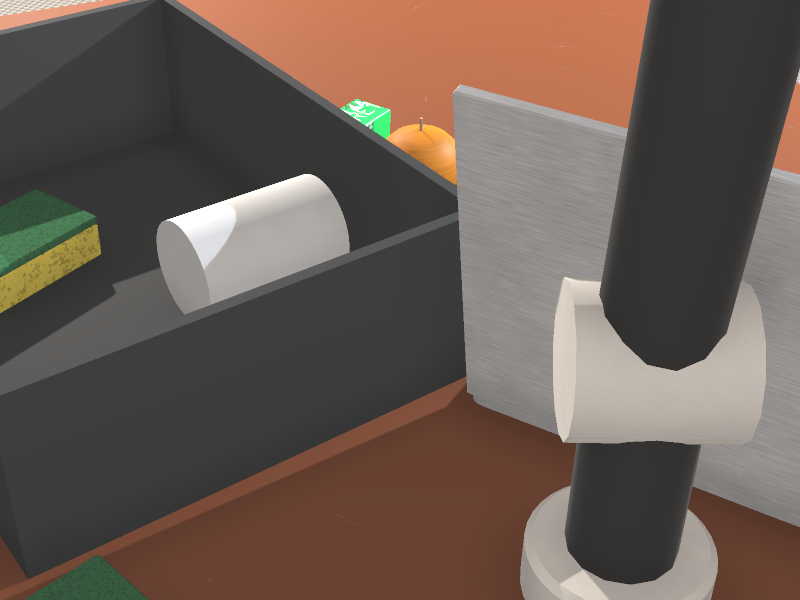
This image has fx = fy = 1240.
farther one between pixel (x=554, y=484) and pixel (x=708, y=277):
pixel (x=554, y=484)
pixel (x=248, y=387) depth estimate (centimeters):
66.9
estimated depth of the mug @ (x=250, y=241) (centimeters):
77.1
